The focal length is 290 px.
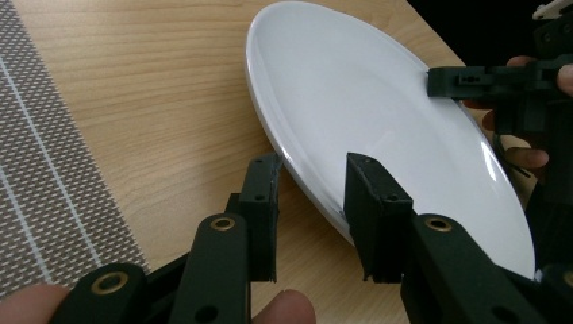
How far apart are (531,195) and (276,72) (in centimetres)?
29.1

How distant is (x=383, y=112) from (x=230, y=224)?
17.4 cm

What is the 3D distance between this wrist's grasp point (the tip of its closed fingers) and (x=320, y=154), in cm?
5.2

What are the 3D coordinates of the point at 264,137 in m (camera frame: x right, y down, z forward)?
(-0.012, -0.014, 0.163)

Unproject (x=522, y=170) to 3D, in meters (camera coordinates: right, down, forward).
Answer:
(0.248, 0.009, 0.306)

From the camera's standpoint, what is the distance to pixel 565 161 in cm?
22.3

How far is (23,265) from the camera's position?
0.087 meters

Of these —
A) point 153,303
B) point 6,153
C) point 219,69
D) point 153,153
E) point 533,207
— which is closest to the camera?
point 153,303

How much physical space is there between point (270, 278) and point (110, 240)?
62 millimetres

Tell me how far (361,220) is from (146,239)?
0.255 feet

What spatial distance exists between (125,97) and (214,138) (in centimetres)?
4.4

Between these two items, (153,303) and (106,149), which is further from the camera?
(106,149)

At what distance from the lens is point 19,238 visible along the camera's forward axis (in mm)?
90

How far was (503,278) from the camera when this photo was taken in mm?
53

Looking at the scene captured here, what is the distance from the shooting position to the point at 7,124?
4.10 inches

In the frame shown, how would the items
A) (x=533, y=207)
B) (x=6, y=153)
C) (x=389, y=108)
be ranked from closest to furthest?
(x=6, y=153)
(x=389, y=108)
(x=533, y=207)

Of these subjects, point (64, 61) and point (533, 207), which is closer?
point (64, 61)

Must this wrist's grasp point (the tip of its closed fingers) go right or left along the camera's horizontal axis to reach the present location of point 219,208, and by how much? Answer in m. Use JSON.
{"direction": "left", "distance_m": 0.039}

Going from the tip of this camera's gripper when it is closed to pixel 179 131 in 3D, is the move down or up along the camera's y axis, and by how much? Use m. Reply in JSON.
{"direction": "up", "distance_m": 0.022}

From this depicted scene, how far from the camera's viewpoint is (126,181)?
0.377ft

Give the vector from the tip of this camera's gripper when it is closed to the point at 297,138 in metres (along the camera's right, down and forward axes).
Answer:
(-0.004, -0.020, 0.036)

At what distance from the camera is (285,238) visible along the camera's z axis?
0.453 ft

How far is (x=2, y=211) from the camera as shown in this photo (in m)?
0.091

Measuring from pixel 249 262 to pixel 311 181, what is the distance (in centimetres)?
4.6

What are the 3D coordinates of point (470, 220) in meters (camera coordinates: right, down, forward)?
(0.121, 0.038, 0.191)

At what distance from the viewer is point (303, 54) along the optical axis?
187 mm
